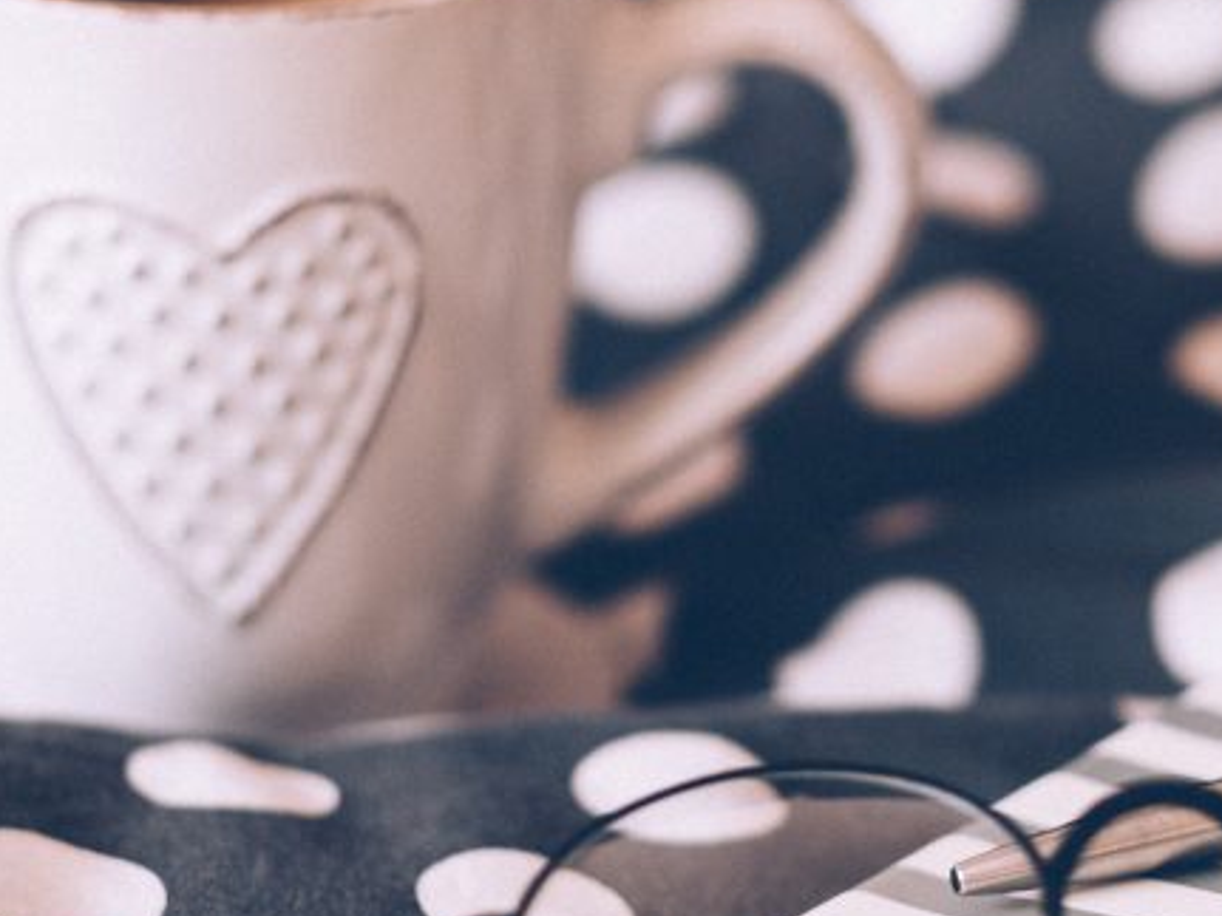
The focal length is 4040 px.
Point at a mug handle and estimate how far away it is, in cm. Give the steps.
Position in the image: (798, 299)
Edge pixels: (548, 548), (837, 4)
Apparent span = √((837 - 548)² + (548 - 4)²) = 616 px
Physical span ≈ 7.1 cm
Distance from the camera = focal length · physical span / apparent span = 4040 · 7.1 / 616 = 46.6 cm
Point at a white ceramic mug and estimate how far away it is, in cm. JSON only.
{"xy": [279, 239], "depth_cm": 41.5}
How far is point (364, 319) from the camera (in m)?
0.423
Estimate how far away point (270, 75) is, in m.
0.407
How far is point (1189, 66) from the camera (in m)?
0.553
